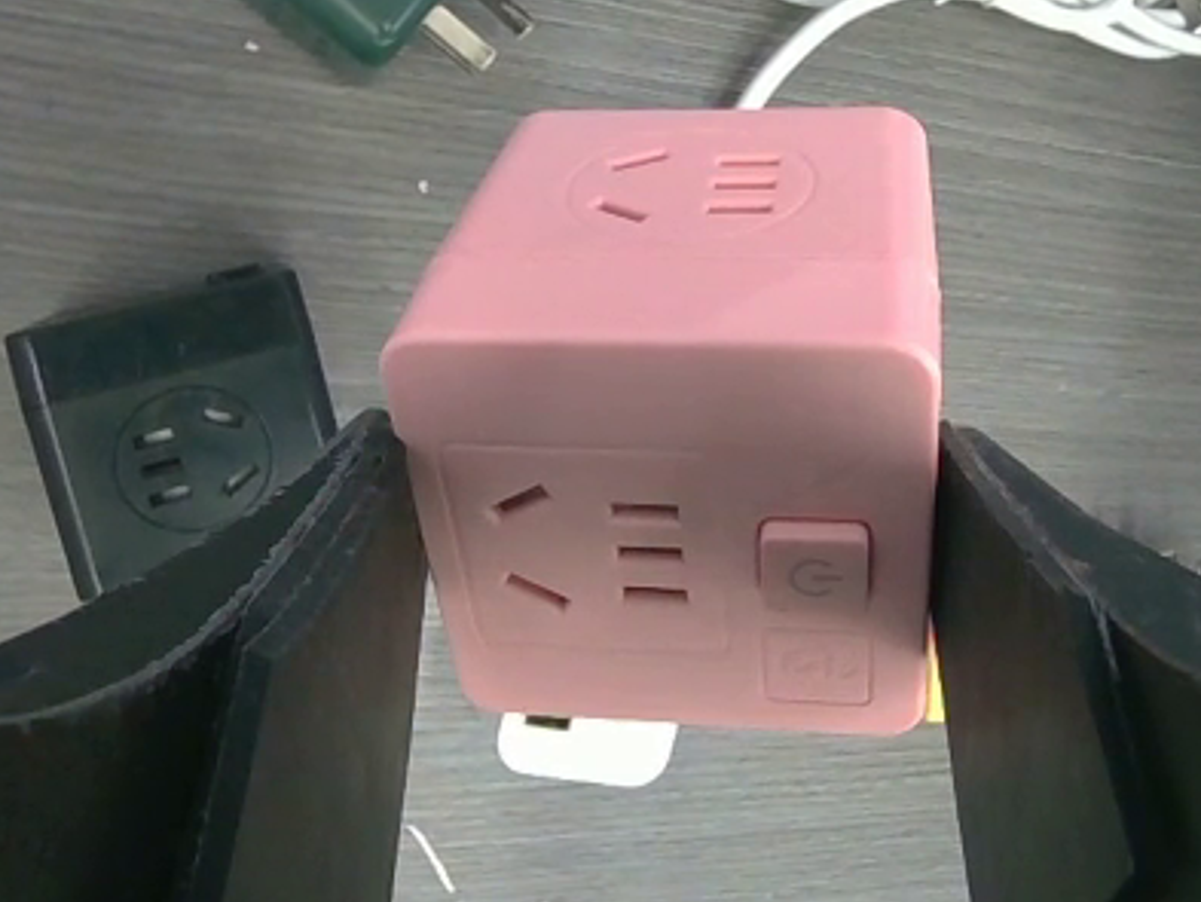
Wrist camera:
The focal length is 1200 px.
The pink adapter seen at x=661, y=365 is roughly 2.2 in across.
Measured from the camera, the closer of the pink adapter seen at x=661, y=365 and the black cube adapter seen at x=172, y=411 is the pink adapter.
